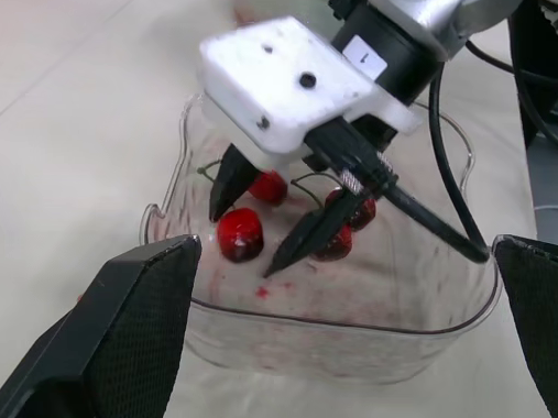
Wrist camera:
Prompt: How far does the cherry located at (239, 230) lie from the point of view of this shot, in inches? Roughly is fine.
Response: 10 inches

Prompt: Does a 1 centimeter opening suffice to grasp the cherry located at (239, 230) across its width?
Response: No

